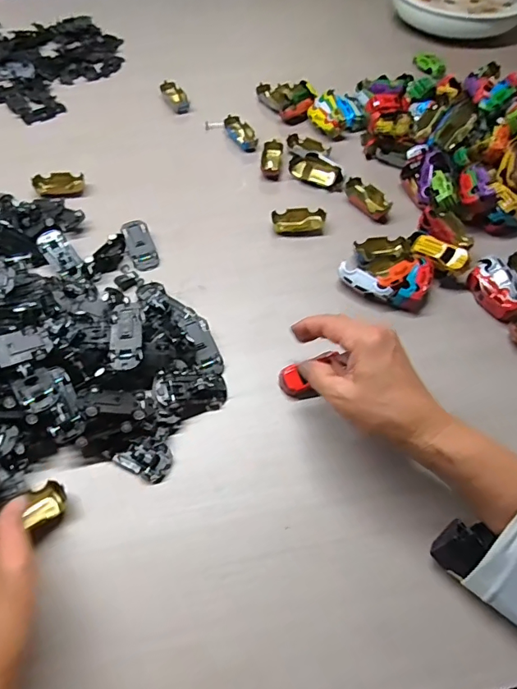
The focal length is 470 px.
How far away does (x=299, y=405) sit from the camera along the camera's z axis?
443mm

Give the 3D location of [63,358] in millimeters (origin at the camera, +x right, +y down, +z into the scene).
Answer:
(-170, 12, 407)

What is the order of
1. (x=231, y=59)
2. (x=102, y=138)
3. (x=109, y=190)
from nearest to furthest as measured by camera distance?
(x=109, y=190)
(x=102, y=138)
(x=231, y=59)

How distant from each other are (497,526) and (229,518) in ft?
0.636

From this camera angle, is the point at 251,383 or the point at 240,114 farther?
the point at 240,114

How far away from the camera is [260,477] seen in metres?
0.406

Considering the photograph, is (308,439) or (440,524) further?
(308,439)

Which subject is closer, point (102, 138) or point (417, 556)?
point (417, 556)

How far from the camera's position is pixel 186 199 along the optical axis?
584 millimetres

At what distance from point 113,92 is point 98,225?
30.8 centimetres

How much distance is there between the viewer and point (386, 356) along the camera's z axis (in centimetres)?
35.6

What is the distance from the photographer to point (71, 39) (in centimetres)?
78.7

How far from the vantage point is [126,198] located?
1.899 ft

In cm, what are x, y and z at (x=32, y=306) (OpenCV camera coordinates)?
(-20.4, -3.4, 41.9)

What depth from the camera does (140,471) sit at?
0.398 m

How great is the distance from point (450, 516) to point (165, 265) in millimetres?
370

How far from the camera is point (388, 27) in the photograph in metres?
0.864

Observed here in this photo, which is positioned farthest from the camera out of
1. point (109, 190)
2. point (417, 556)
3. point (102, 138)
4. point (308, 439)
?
point (102, 138)

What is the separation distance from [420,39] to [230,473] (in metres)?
0.863

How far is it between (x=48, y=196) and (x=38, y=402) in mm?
315

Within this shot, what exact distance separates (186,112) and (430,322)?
473 mm

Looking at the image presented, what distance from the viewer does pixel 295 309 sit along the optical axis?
51.3cm

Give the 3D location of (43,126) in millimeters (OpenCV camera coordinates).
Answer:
(-312, -316, 666)
